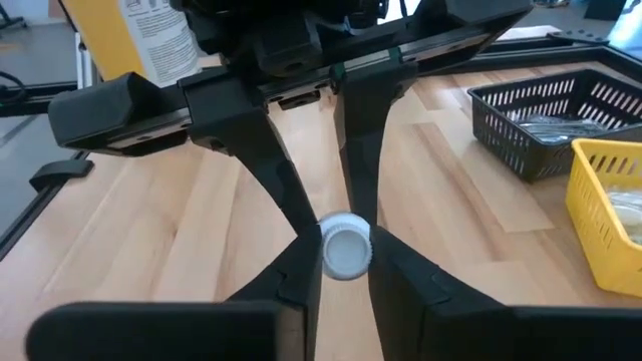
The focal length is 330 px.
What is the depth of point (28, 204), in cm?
33.3
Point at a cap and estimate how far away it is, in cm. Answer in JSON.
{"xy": [344, 226], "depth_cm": 9.6}
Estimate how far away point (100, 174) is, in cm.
36.1
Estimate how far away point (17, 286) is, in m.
0.255
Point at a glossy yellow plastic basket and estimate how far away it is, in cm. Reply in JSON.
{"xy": [607, 160], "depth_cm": 25.3}
